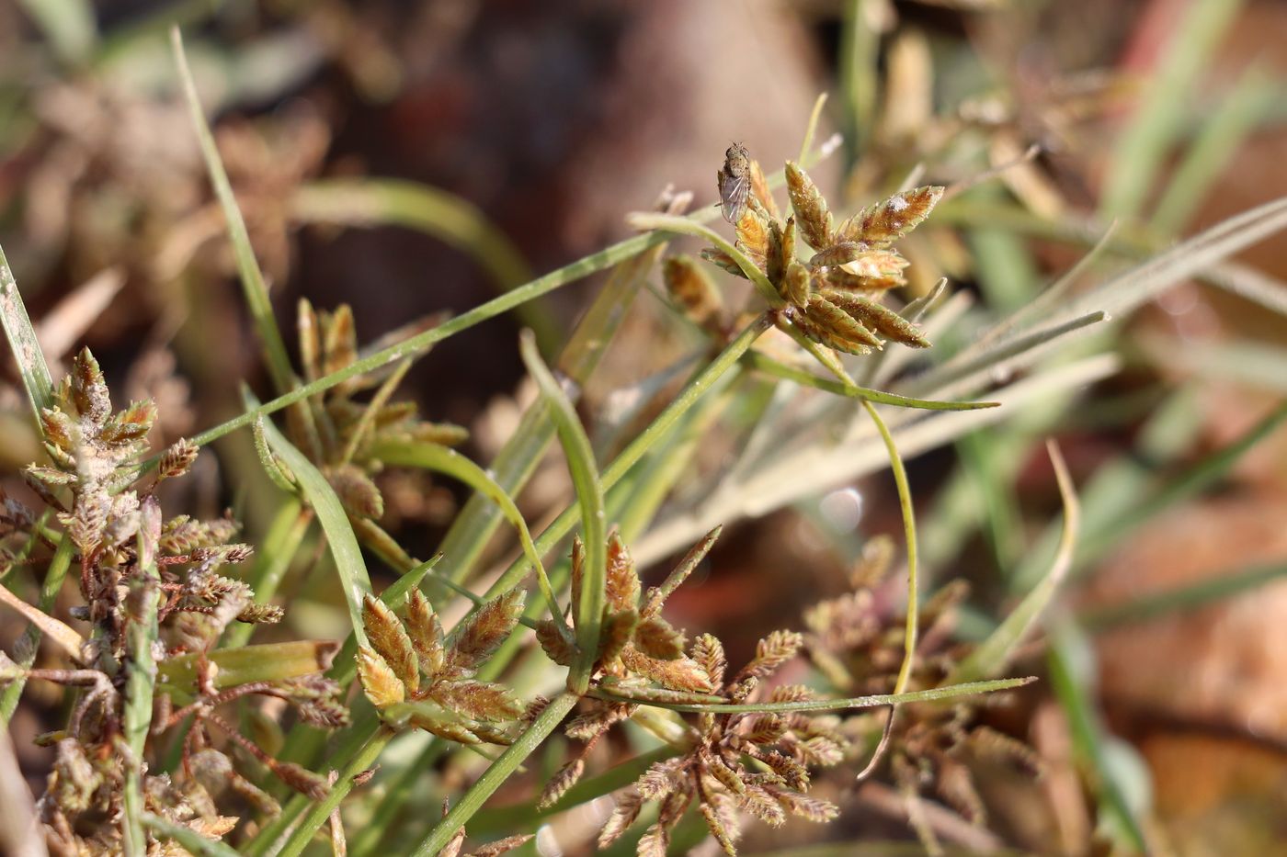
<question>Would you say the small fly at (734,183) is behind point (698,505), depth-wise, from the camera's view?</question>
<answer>No</answer>
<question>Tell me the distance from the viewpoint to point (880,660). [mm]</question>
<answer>92 mm</answer>
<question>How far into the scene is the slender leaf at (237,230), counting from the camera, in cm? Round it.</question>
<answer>9 cm</answer>
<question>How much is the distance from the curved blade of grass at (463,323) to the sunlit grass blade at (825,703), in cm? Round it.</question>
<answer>3 cm</answer>
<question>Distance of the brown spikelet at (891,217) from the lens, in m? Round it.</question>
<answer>0.07 m</answer>
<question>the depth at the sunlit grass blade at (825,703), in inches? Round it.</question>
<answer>3 in</answer>
